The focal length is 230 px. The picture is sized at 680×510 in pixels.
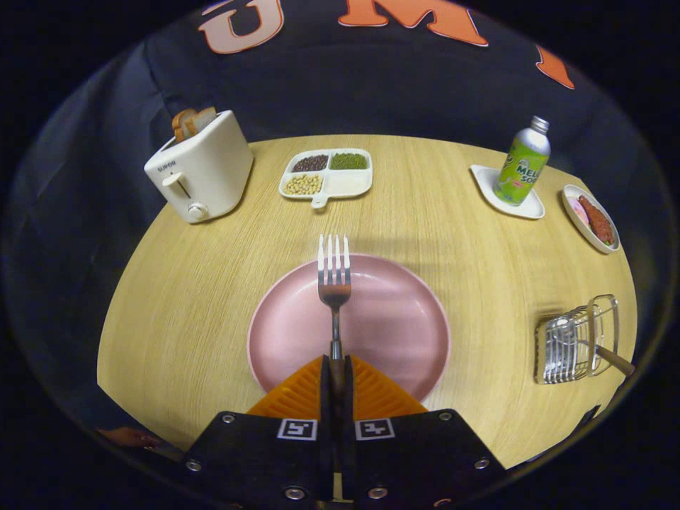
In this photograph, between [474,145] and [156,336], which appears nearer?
[156,336]

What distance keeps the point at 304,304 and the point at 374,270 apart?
0.092 metres

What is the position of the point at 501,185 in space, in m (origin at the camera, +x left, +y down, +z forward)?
(-0.279, -0.141, 0.312)

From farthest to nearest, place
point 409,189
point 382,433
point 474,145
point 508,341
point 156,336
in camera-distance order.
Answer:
point 474,145
point 409,189
point 156,336
point 508,341
point 382,433

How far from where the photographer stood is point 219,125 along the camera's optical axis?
0.279 meters

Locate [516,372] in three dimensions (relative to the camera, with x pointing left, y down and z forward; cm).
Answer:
(-21.5, 15.9, 18.0)

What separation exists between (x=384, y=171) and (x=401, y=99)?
0.293m

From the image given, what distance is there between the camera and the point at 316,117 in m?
0.566

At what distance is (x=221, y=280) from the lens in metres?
0.299

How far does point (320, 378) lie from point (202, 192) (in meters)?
0.345

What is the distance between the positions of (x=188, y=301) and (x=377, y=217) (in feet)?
1.040

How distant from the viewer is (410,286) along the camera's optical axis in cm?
24.9

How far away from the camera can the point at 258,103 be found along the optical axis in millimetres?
540

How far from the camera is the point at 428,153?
44.0 cm

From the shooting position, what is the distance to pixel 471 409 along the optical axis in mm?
170

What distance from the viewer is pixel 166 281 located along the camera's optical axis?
0.306 m

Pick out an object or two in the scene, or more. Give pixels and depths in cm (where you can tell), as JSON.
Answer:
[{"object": "steel four-tined fork", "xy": [336, 273]}, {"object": "silver wire cutlery holder", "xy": [576, 343]}, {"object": "round pale wood-grain counter", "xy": [197, 312], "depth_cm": 27.1}, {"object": "wooden-handled utensil", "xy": [611, 358]}, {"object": "white coaster", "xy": [489, 183], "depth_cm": 35.6}, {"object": "wide matte pink plate", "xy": [402, 326], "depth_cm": 23.3}]

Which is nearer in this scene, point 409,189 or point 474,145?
point 409,189
